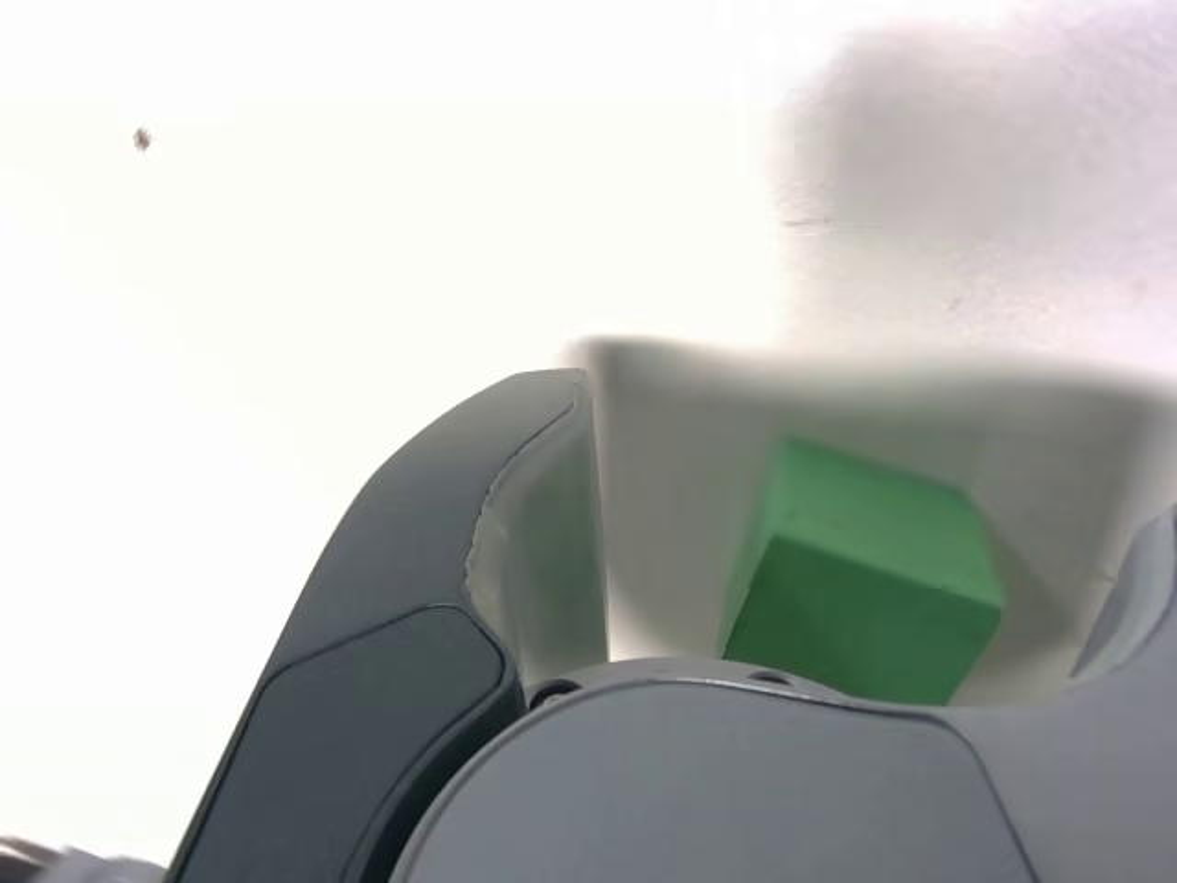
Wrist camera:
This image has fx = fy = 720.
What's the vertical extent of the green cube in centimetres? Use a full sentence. The green cube stands 4.0cm high.
